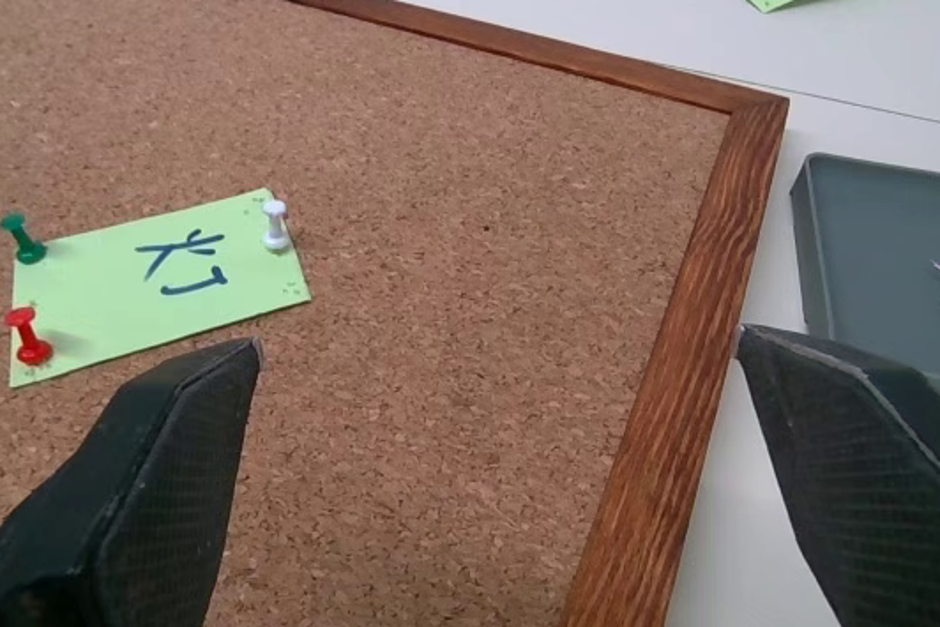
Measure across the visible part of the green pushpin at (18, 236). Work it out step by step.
Real size ≈ 1.5 cm
Edge pixels: (4, 216), (37, 261)
Size in the image = √((37 - 4)² + (261 - 216)²) = 56 px
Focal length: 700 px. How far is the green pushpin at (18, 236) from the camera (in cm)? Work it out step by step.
Depth = focal length × real size / size in the image = 700 × 1.5 / 56 = 18.8 cm
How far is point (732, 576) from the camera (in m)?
0.146
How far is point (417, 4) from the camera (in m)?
0.321
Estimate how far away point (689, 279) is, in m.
0.188
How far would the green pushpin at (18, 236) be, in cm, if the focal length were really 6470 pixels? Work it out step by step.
Depth = focal length × real size / size in the image = 6470 × 1.5 / 56 = 173.3 cm
